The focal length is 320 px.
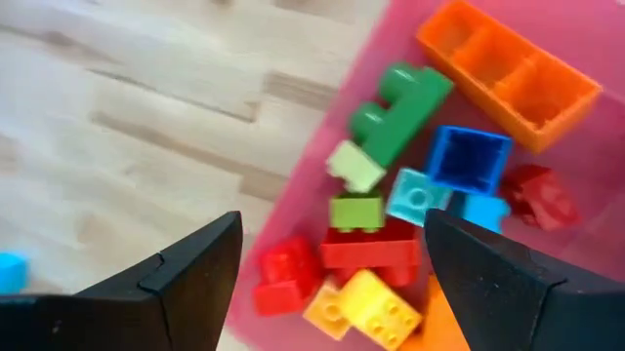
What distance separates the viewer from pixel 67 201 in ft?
1.005

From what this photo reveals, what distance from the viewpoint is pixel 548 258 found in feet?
0.231

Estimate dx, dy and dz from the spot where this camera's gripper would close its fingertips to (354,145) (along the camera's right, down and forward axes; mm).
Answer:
(18, -37, 102)

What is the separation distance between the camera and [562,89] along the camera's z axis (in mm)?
155

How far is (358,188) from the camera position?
0.203 metres

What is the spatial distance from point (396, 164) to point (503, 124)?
0.070m

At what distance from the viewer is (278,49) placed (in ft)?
0.778

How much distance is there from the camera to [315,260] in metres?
0.239

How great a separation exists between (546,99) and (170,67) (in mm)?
261

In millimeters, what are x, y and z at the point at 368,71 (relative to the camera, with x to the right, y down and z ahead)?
(40, -73, 224)

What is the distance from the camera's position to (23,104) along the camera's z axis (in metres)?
0.302

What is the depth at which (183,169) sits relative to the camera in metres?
0.271

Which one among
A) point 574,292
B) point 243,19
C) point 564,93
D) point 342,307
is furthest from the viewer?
point 243,19

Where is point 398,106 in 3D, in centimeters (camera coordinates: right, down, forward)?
(5.3, -4.1, 19.2)

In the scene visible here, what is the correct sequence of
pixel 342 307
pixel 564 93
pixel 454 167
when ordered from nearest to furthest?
pixel 564 93 → pixel 454 167 → pixel 342 307

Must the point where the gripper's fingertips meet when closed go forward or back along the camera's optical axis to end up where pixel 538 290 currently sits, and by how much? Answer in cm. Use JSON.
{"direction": "back", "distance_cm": 4.8}

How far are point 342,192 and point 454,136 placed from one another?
8.4 centimetres

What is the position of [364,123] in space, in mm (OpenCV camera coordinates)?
(34, -33, 204)

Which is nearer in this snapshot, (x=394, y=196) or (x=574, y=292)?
(x=574, y=292)

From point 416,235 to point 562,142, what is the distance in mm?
110

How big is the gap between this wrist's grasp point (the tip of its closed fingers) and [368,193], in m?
0.112

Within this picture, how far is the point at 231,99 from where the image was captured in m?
0.252

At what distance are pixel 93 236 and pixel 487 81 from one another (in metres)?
0.356

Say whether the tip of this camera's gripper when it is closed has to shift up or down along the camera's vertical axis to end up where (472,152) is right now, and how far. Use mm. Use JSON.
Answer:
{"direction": "up", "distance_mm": 31}

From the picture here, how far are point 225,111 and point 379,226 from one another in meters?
0.149

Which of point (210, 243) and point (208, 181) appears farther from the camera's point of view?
point (208, 181)
